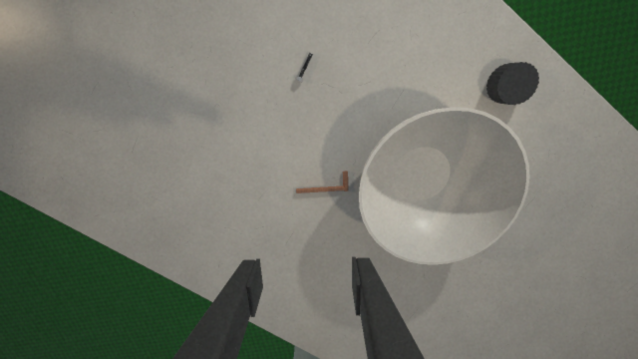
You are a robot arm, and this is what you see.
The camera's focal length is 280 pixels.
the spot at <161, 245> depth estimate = 14.9 in
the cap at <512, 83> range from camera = 11.4 in
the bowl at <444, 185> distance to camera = 13.6 in
